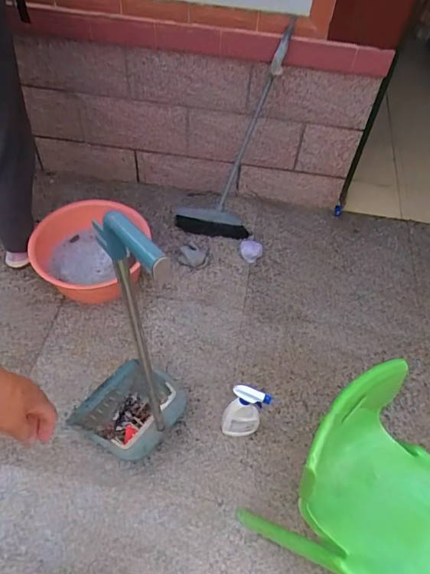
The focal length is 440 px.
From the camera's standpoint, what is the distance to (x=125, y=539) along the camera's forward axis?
3.402 feet

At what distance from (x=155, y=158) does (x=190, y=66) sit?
359 millimetres

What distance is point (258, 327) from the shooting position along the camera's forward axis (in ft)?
4.497

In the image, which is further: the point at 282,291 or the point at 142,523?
the point at 282,291

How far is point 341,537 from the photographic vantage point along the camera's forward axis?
825mm

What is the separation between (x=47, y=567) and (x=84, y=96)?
1255 millimetres

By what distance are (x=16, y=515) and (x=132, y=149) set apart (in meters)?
1.140

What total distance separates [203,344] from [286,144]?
0.717m

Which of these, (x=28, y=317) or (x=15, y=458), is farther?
(x=28, y=317)

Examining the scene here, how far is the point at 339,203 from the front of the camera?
1.643m

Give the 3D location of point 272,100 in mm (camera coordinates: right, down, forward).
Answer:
(176, -567, 1344)

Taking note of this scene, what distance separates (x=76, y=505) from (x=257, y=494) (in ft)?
1.455

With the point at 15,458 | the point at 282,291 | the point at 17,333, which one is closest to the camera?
the point at 15,458

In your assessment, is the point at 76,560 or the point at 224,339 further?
the point at 224,339

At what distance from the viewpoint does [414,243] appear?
1.600 metres

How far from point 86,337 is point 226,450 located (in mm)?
517

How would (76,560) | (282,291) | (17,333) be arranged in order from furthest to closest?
(282,291)
(17,333)
(76,560)

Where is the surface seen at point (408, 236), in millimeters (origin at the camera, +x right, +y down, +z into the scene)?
(710, -183, 1617)

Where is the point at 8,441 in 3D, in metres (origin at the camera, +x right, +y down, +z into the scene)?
(-0.530, 0.397, 1.137)

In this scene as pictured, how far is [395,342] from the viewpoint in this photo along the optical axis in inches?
53.34

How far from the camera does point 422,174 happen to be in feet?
6.005

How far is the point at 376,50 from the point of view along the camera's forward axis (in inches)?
47.72

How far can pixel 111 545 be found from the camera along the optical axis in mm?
1028
